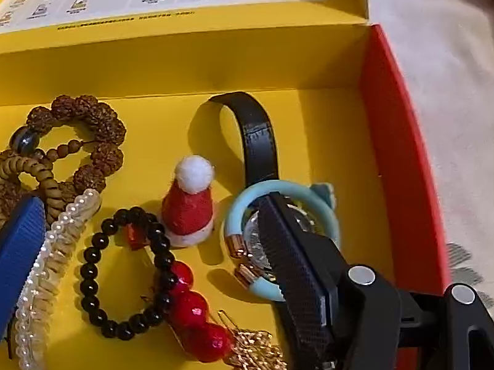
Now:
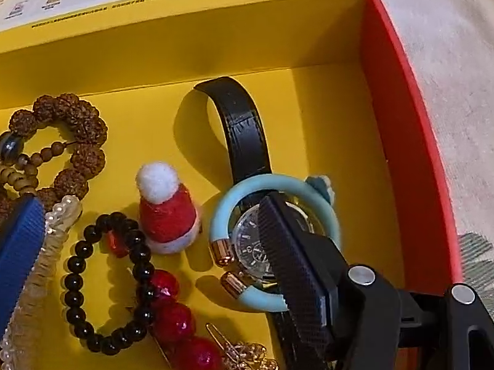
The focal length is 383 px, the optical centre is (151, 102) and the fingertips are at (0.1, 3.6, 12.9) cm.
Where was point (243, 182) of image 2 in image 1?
[254, 186]
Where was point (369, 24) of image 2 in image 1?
[372, 55]
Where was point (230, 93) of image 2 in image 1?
[247, 106]
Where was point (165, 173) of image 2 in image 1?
[203, 166]
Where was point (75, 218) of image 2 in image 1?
[94, 211]
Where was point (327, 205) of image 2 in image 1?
[329, 209]
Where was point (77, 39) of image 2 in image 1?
[103, 44]
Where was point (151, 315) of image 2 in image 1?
[169, 301]
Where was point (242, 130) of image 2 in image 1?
[257, 139]
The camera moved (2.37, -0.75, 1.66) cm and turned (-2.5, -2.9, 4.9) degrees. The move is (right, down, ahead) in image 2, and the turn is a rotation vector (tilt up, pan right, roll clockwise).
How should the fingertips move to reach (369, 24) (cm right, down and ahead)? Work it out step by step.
Same point in image 1: (372, 55)
Lens distortion: too large to triangulate
Estimated depth ≈ 17.7 cm
Right of the camera ≈ 11.6 cm
Down from the camera ≈ -4.2 cm
Offset = (right, down, depth) − fingertips = (11.6, -4.2, 17.7) − (0.1, 3.6, 12.9) = (11.5, -7.8, 4.8) cm
Would the fingertips close on that exact spot? no
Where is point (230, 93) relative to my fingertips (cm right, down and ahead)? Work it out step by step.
Same point in image 1: (247, 106)
Lens distortion: small
Corrected for the turn = (247, 106) rotated by (2.5, 2.9, -4.9) degrees = (267, 80)
Disparity in x = 267 − 230 = 37 px
Pixels from centre = 267 − 151 = 116 px
Depth = (focal length × move right − pixels from centre × move ahead) / disparity = (383 × 2.37 − 116 × 1.66) / 37 = (907.71 − 192.56) / 37 = 715.15 / 37 = 19.3 cm
Right of the camera = (x − centre x) × depth / focal length = (230 − 151) × 19.3 / 383 = 4.0 cm
Down from the camera = (y − centre y) × depth / focal length = (93 − 102) × 19.3 / 383 = -0.5 cm
Offset = (right, down, depth) − fingertips = (4.0, -0.5, 19.3) − (0.1, 3.6, 12.9) = (3.9, -4.1, 6.4) cm
Would the fingertips close on that exact spot? no
